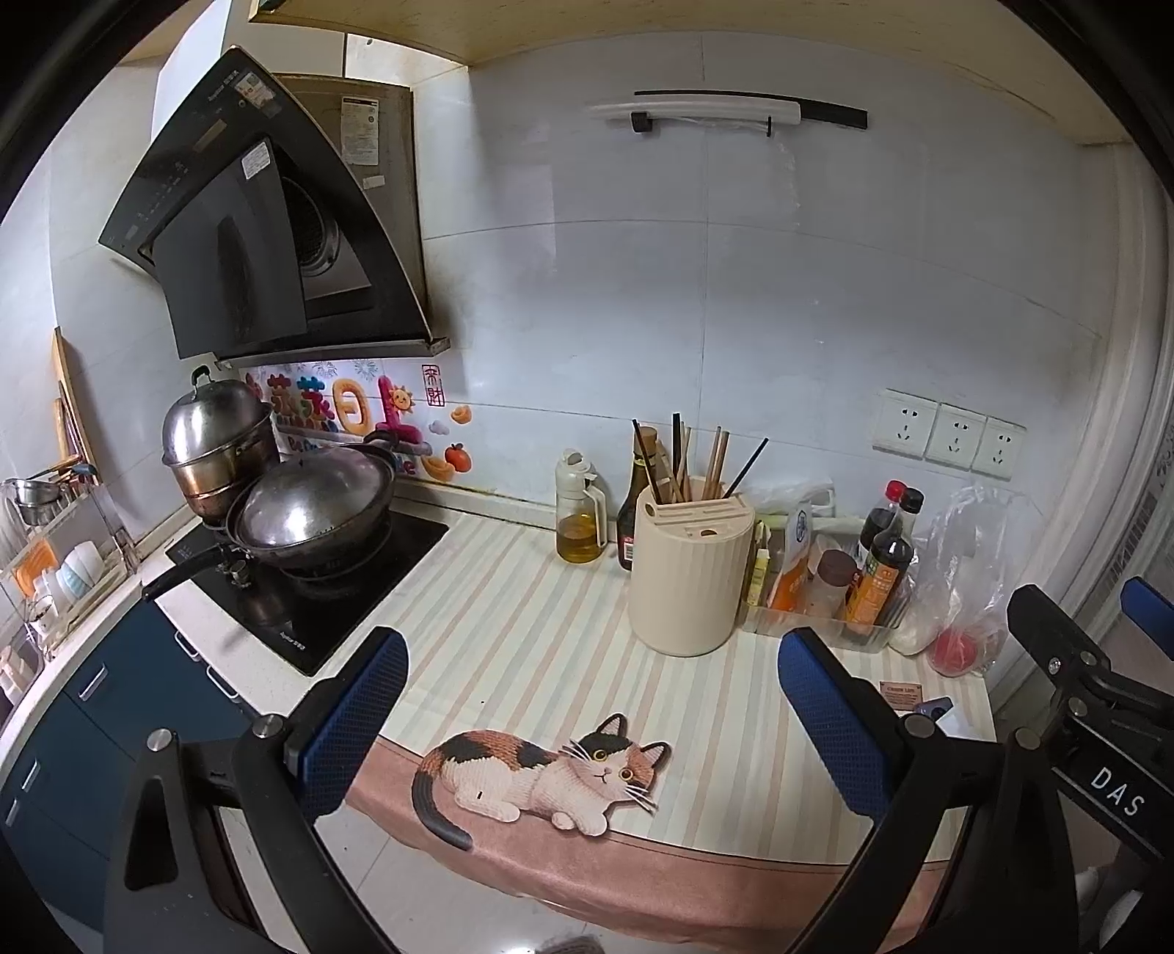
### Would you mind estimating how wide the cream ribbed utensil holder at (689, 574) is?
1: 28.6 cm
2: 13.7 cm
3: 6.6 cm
2

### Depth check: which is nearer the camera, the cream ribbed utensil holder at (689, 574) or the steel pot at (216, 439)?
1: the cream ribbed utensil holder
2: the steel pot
1

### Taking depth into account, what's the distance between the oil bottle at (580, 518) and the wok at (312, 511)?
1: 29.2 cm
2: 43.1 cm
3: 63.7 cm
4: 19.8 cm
2

